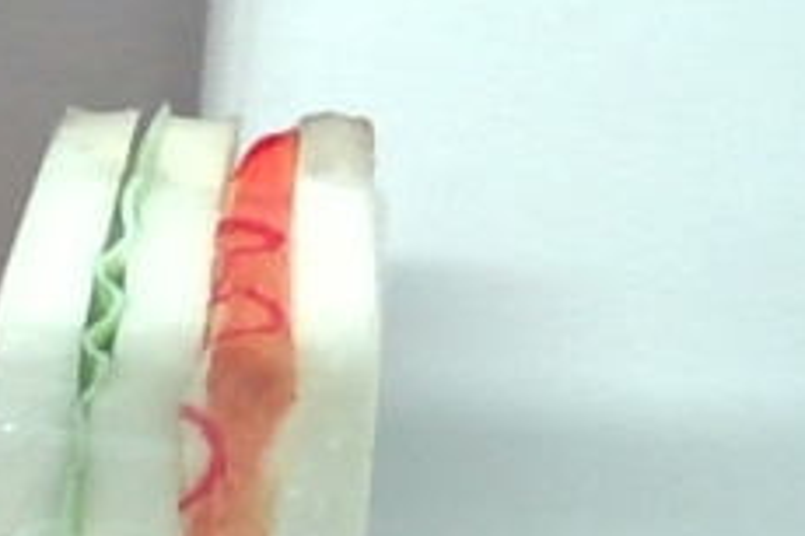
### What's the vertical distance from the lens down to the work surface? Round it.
36 centimeters

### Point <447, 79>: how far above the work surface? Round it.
0 centimeters

